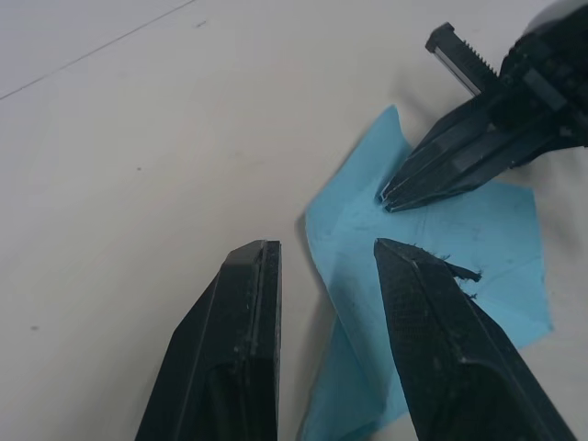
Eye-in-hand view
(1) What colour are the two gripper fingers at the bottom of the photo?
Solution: Black
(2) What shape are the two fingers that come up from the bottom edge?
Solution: They are wide at the bottom and taper towards their tips.
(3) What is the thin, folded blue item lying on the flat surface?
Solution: It looks like a cloth
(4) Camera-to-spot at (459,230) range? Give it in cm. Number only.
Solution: 14.2
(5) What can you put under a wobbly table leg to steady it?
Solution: A folded piece of card
